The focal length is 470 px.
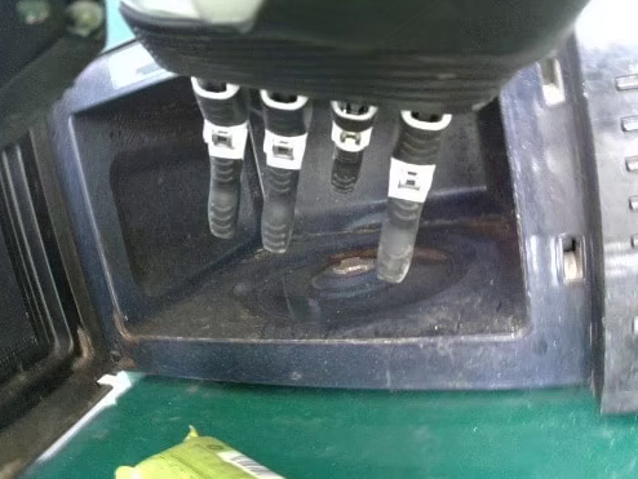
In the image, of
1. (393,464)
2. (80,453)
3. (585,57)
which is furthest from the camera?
(80,453)

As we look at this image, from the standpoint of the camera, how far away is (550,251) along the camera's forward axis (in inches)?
8.95

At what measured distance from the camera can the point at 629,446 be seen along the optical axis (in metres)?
0.193

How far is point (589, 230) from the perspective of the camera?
211 mm

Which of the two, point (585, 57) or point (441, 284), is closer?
point (585, 57)

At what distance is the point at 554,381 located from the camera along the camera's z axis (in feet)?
0.800

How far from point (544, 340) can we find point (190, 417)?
235mm

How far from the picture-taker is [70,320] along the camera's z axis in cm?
33.0

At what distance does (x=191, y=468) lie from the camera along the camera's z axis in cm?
19.3

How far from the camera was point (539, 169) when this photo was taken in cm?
21.8

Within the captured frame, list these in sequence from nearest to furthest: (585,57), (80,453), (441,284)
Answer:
(585,57)
(80,453)
(441,284)

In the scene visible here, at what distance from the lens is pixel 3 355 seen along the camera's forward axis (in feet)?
0.898

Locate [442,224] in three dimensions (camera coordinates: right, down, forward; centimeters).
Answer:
(13.4, -1.6, 50.6)

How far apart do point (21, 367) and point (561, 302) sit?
0.341 metres

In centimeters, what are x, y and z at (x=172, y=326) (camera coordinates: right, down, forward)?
(-11.6, 7.0, 36.4)

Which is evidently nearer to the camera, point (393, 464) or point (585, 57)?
point (585, 57)

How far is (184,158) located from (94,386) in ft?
0.776

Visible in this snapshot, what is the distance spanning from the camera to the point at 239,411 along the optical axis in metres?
0.313

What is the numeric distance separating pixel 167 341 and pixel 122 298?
2.15 inches

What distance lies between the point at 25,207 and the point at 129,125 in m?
0.122

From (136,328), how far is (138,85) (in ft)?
0.633

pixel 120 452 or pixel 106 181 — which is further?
pixel 106 181

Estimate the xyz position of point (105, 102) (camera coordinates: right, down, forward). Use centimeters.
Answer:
(-15.6, -9.7, 31.2)
